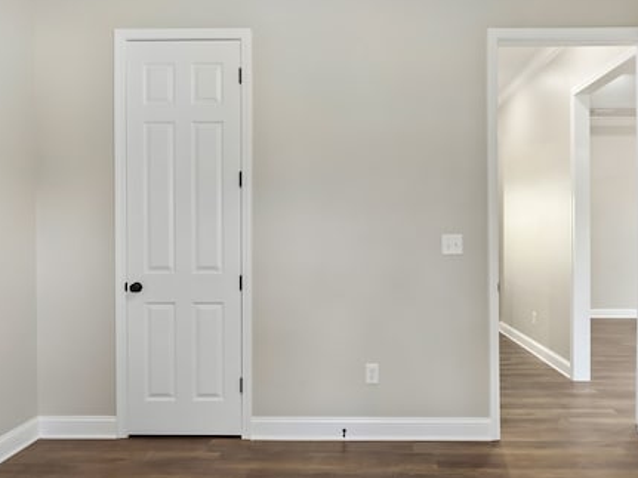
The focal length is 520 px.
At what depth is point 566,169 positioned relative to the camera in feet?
14.5

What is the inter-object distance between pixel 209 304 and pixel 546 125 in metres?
3.63

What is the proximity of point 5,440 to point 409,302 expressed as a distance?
2399 millimetres

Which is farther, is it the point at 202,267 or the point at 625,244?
the point at 625,244

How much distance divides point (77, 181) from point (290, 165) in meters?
1.31

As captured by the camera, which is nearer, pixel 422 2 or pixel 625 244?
pixel 422 2

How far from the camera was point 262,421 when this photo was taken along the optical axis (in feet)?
10.3

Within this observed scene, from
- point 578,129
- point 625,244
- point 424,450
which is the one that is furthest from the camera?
point 625,244

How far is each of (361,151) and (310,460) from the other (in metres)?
1.79

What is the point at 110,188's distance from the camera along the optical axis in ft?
10.5

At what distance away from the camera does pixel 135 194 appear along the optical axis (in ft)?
10.5

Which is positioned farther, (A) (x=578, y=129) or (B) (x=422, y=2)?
(A) (x=578, y=129)

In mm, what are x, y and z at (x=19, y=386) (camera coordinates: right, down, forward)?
(-1734, 860, 3105)

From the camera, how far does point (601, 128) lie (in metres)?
7.68

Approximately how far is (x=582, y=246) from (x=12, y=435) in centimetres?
427

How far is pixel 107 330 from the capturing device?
324 centimetres

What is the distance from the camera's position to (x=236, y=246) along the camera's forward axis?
3.15m

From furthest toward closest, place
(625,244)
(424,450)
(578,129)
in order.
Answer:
(625,244) → (578,129) → (424,450)

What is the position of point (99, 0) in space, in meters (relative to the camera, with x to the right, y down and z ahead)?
(-1.33, -1.45, 3.20)

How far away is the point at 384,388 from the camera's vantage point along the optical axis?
3.12 meters

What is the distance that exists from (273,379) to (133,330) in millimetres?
898

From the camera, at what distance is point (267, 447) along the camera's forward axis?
119 inches

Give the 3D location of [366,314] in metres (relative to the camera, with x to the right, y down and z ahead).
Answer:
(0.29, 0.46, 3.14)
